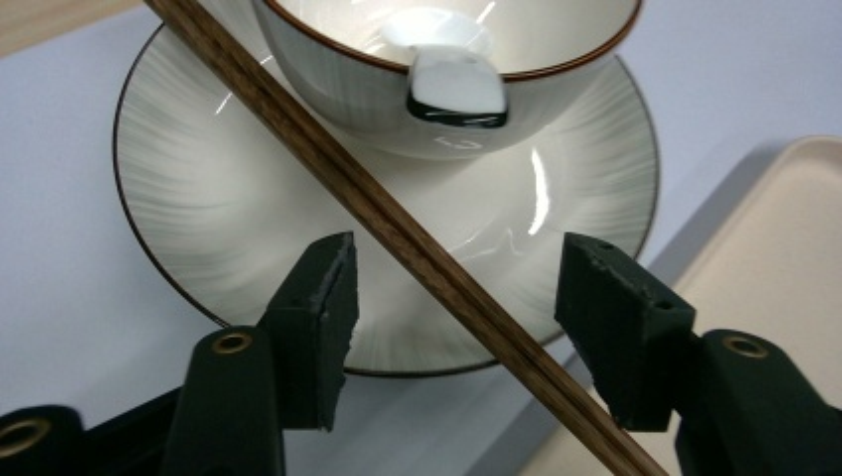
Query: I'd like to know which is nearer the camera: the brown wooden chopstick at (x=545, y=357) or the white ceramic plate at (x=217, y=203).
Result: brown wooden chopstick
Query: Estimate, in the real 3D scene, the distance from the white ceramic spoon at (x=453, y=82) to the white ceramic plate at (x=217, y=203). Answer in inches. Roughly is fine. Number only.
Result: 4
